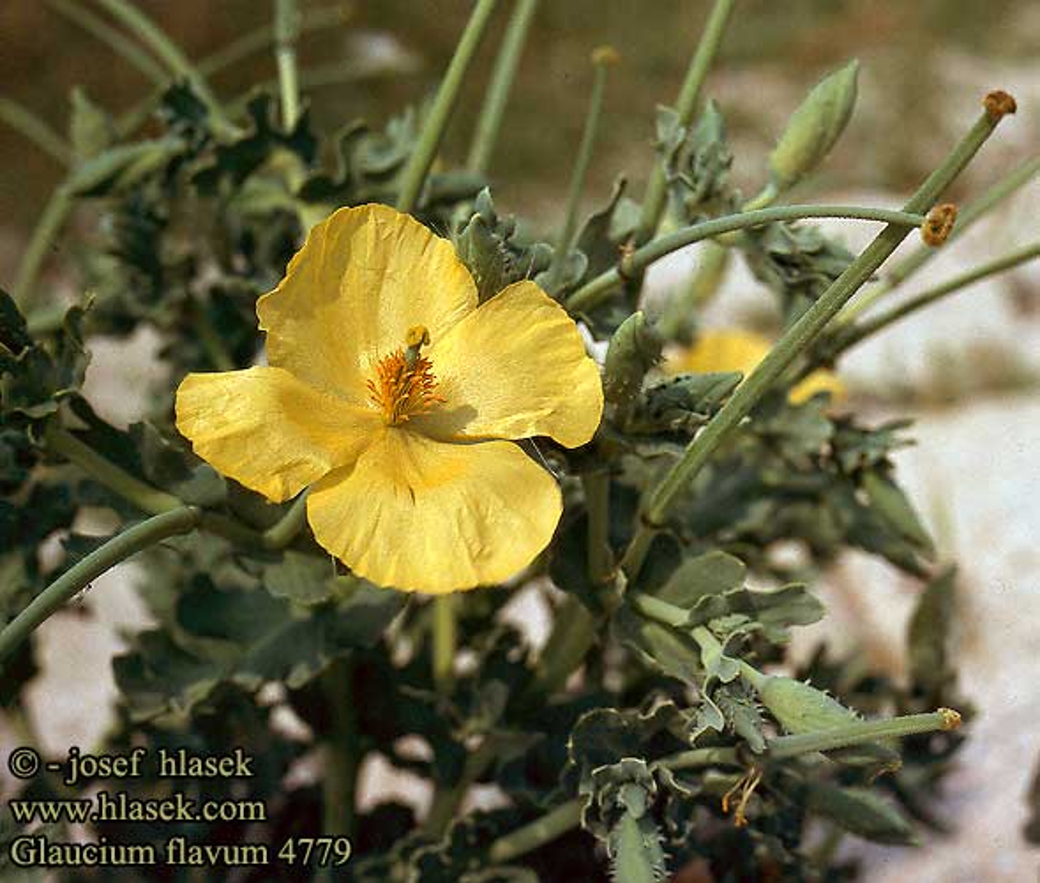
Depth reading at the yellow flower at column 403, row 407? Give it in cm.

37.7

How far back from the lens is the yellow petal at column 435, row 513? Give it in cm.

35.5

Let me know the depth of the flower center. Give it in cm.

37.3

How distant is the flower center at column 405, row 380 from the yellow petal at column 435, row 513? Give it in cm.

3.0

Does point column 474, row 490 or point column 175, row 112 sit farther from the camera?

point column 175, row 112

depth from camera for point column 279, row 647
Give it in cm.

41.8

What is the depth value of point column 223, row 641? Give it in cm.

42.3

